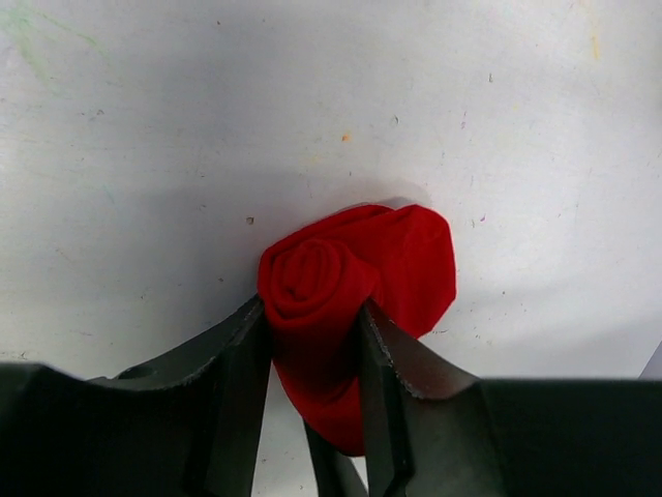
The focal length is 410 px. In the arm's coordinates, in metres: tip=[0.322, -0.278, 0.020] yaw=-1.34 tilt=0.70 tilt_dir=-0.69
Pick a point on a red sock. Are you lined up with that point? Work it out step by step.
Red sock: at (380, 253)
Where the gripper would land if lowered straight down: (313, 299)
Offset right in the picture ≈ 0.026 m
Offset up in the picture ≈ 0.013 m
Picture right, in the arm's axes = (cos(yaw), sin(yaw)) = (cos(-1.34), sin(-1.34)) = (0.229, -0.973)
Picture up, in the arm's axes = (-sin(yaw), cos(yaw)) = (0.973, 0.229)
Move = offset right · picture right + offset up · picture up = 0.026 · (0.229, -0.973) + 0.013 · (0.973, 0.229) = (0.019, -0.022) m
New position = tip + move = (0.322, -0.278) + (0.019, -0.022) = (0.341, -0.300) m
Length of the move = √(0.019² + (-0.022)²) = 0.029 m
Lined up (within 0.02 m)? 0.029 ≥ 0.02, so no
